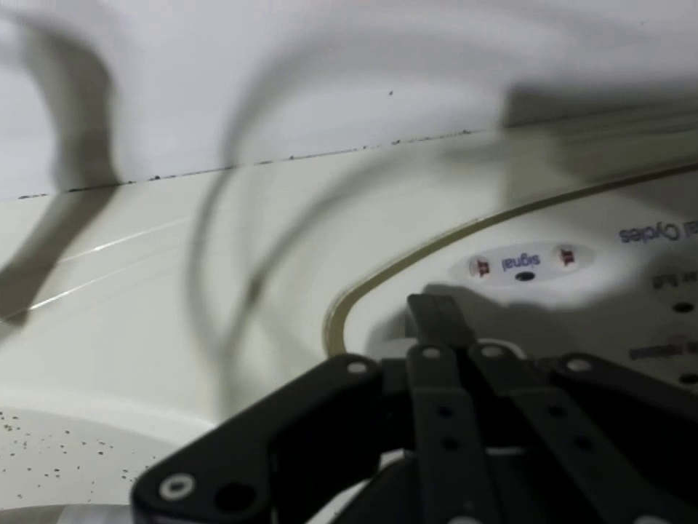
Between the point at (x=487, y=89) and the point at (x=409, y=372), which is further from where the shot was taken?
The point at (x=487, y=89), I'd say.
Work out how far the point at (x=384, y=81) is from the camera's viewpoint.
Somewhere near 18.8 cm.
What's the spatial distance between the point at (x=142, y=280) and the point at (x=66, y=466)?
~9.1 cm
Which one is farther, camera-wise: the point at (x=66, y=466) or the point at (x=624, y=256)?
The farther one is the point at (x=66, y=466).
